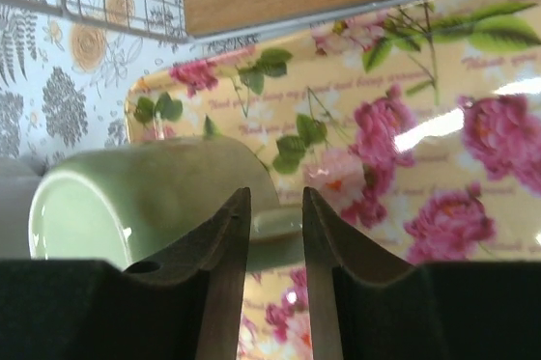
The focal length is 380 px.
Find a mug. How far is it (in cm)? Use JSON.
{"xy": [115, 206], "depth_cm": 13.6}
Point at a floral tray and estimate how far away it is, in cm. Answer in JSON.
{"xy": [432, 115], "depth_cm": 16.3}
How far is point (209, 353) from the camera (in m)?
0.067
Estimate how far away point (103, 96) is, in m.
0.274
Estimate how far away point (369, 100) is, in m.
0.176
